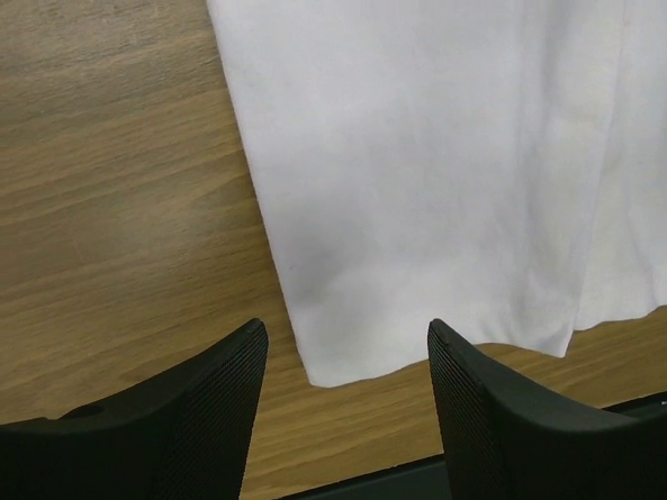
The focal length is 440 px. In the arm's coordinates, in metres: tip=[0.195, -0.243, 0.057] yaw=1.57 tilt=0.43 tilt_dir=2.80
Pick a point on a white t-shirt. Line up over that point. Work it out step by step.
White t-shirt: at (493, 167)
Going straight down, the gripper lands at: (331, 271)
Gap right in the image ≈ 0.064 m
Gap up in the image ≈ 0.044 m
Image right, in the arm's axes = (cos(yaw), sin(yaw)) = (cos(1.57), sin(1.57)) = (0.001, 1.000)
Image up, in the arm's axes = (-sin(yaw), cos(yaw)) = (-1.000, 0.001)
Move = gap right * image right + gap up * image up = 0.064 * (0.001, 1.000) + 0.044 * (-1.000, 0.001) = (-0.044, 0.064) m
Goal = tip + move = (0.195, -0.243) + (-0.044, 0.064) = (0.151, -0.179) m
Distance to move = sqrt((-0.044)^2 + 0.064^2) = 0.078 m
Lined up before the move (within 0.02 m)? 0.078 >= 0.02, so no
